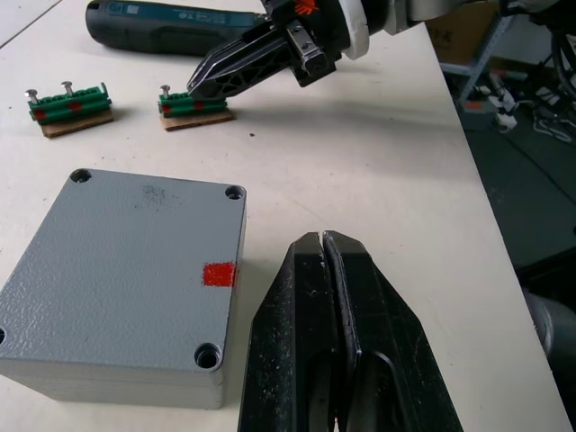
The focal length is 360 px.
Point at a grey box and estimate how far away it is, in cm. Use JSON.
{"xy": [117, 294], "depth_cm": 11.2}
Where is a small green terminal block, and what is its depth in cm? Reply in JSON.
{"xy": [70, 105], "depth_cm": 22.9}
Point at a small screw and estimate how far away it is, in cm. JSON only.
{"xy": [67, 85], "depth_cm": 22.3}
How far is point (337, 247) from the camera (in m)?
0.083
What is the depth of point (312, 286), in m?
0.069
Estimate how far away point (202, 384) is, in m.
0.111
